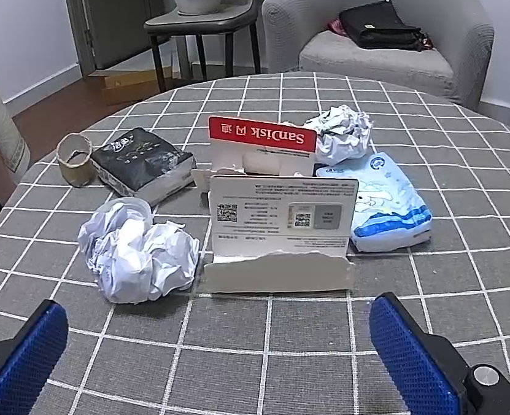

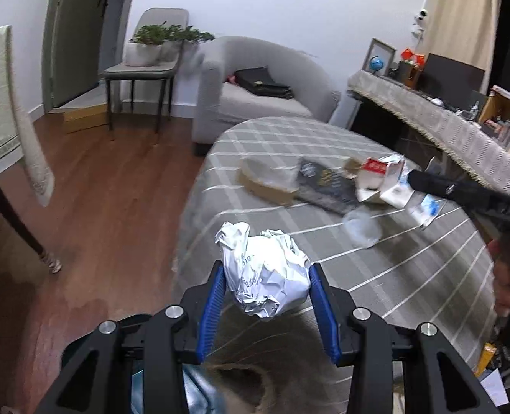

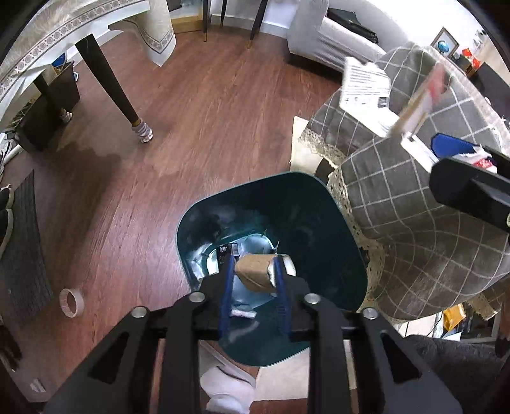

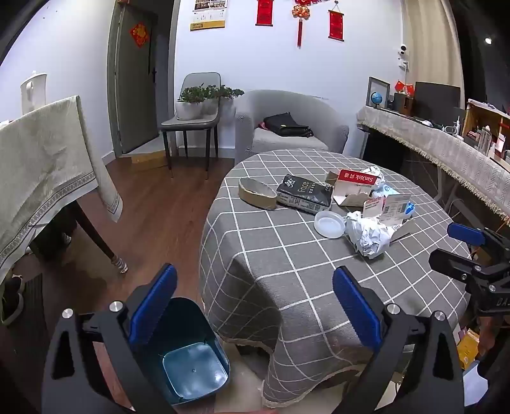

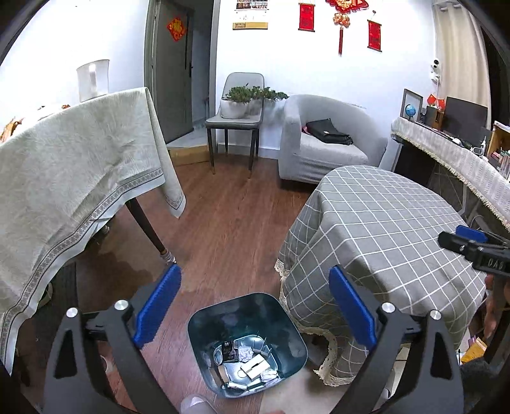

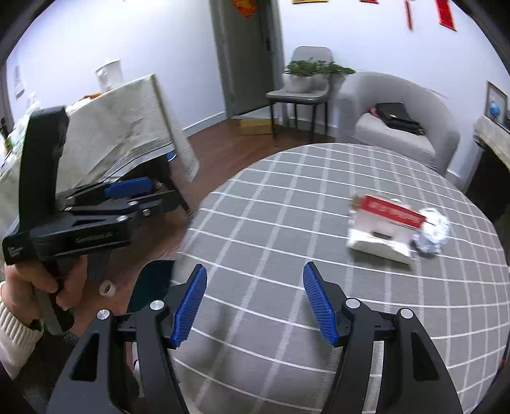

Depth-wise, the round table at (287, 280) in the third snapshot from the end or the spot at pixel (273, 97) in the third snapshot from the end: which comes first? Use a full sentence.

Comparing how far the round table at (287, 280) in the third snapshot from the end and the spot at pixel (273, 97) in the third snapshot from the end are from the camera, the nearer is the round table at (287, 280) in the third snapshot from the end.

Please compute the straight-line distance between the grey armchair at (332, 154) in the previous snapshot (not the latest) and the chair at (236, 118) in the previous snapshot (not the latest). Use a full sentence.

The actual distance between the grey armchair at (332, 154) in the previous snapshot (not the latest) and the chair at (236, 118) in the previous snapshot (not the latest) is close to 76.0 cm.

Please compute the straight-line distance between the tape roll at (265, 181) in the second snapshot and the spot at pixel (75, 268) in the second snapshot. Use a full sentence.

The estimated distance from the spot at pixel (75, 268) in the second snapshot to the tape roll at (265, 181) in the second snapshot is 74.1 cm.

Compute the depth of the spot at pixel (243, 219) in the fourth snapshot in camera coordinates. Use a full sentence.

The camera sees the spot at pixel (243, 219) in the fourth snapshot at a depth of 22.9 cm.

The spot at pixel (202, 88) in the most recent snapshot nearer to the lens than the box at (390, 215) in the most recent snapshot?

no

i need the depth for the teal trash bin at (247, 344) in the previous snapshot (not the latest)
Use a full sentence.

The camera is separated from the teal trash bin at (247, 344) in the previous snapshot (not the latest) by 54.6 cm.

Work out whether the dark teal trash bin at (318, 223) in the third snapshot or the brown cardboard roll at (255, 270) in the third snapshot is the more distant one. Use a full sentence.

Of the dark teal trash bin at (318, 223) in the third snapshot and the brown cardboard roll at (255, 270) in the third snapshot, the more remote from the camera is the dark teal trash bin.

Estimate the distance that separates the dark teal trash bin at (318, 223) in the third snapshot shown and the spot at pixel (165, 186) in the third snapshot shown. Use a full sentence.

The distance of the dark teal trash bin at (318, 223) in the third snapshot shown from the spot at pixel (165, 186) in the third snapshot shown is about 42.8 cm.

